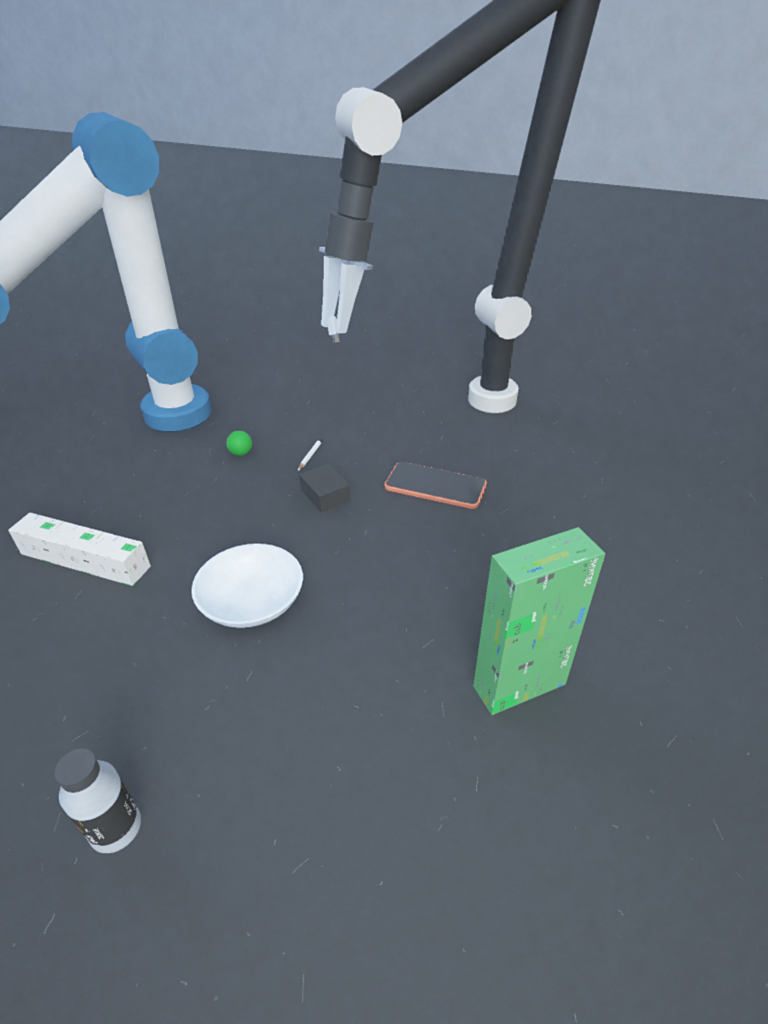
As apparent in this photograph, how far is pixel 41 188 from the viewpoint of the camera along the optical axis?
831 millimetres

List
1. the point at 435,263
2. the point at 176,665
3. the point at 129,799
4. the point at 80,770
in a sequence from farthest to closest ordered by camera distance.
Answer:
1. the point at 435,263
2. the point at 176,665
3. the point at 129,799
4. the point at 80,770

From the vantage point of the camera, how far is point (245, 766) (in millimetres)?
598

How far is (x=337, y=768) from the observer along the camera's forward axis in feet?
1.955

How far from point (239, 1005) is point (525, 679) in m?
0.357

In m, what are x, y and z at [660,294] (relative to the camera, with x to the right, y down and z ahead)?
(0.681, -0.535, 1.517)

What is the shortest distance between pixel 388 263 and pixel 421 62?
3.173 ft

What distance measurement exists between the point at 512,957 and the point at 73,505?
790 millimetres

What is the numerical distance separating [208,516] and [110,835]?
0.453m

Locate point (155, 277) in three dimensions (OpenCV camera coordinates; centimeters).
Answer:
(-34.3, -35.2, 92.4)

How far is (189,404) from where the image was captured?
3.486 ft

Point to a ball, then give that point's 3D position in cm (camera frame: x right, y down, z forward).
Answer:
(239, 443), at (-22.9, -10.9, 97.7)

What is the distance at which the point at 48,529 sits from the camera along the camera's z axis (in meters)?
0.802

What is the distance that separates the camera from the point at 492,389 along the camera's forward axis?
3.553ft

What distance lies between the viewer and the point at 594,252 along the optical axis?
1767 millimetres

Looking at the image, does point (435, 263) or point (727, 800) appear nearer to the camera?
point (727, 800)

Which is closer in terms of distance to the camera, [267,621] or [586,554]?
[586,554]

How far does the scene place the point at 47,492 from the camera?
0.934m
